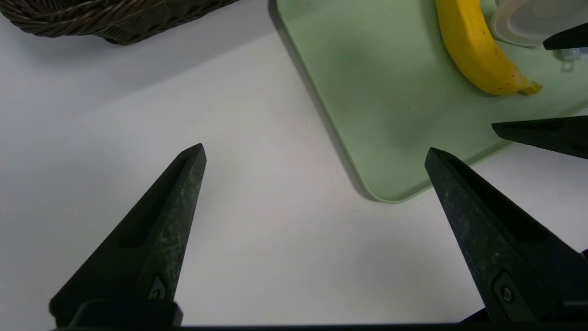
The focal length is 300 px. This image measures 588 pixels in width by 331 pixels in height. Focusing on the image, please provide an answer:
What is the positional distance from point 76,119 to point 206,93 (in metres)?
0.133

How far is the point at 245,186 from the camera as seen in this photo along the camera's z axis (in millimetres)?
304

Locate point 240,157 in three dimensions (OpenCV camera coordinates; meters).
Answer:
(-0.055, -0.010, 0.307)

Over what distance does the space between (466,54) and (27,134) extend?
1.488 feet

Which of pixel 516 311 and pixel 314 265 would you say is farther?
pixel 314 265

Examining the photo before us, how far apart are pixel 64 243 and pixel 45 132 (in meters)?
0.113

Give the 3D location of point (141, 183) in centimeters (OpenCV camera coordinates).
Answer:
(-15.3, 1.6, 29.7)

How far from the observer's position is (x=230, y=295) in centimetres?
29.1

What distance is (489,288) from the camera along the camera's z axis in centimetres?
8.4

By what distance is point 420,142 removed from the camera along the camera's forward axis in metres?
0.321

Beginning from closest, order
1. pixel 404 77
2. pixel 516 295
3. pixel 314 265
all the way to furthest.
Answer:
pixel 516 295 → pixel 314 265 → pixel 404 77

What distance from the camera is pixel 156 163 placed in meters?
0.300

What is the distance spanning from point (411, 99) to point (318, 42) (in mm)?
121

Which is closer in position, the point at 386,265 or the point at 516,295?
the point at 516,295

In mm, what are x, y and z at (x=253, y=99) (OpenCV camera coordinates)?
(-42, -73, 314)

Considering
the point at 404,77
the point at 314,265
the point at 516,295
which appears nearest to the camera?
the point at 516,295

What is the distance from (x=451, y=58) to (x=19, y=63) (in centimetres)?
46.2

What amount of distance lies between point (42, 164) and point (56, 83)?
0.084 meters

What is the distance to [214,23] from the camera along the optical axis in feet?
1.051

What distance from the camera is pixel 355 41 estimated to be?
1.076 ft

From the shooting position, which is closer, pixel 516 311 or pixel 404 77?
pixel 516 311

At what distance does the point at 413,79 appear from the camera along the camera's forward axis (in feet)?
1.075

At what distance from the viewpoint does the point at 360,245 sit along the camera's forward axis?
1.004 ft
